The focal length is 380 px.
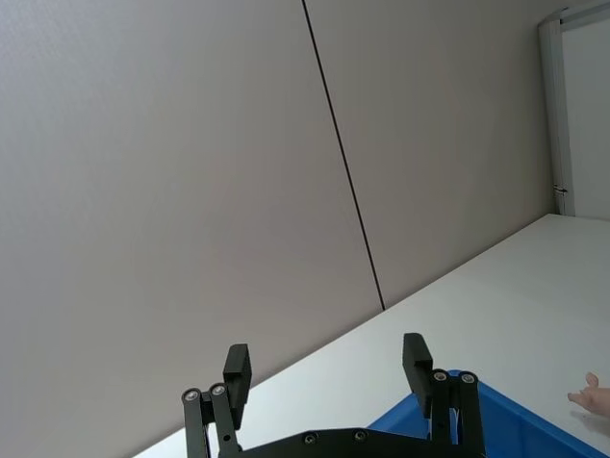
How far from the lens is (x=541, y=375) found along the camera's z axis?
0.41 meters

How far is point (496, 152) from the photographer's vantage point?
668 millimetres

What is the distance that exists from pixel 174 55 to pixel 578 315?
22.95 inches

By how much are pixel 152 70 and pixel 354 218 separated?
1.074 ft

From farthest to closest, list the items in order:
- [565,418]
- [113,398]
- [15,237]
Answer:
[113,398] → [15,237] → [565,418]

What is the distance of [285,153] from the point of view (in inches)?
19.80

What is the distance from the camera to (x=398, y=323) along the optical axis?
56.5 cm

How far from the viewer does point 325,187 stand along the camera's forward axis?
537 mm

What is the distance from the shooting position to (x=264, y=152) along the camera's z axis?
0.49 metres

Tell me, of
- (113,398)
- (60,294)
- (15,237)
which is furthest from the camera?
(113,398)

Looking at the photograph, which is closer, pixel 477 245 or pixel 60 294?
pixel 60 294

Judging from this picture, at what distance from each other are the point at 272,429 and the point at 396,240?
32.8 cm

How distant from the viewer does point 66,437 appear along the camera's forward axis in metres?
0.45

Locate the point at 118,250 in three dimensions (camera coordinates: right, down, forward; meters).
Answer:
(-0.214, 0.025, 0.436)

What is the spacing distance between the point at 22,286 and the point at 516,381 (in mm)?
541

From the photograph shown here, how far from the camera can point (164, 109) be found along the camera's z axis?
430 millimetres

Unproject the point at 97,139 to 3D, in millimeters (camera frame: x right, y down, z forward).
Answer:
(-225, -98, 408)

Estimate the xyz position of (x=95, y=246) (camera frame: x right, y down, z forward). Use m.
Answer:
(-0.235, 0.020, 0.425)

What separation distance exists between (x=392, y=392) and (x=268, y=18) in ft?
1.56

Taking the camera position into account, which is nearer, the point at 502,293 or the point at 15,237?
the point at 15,237

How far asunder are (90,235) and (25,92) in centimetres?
15.6

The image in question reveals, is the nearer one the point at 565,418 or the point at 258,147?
the point at 565,418

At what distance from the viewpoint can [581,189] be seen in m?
0.68
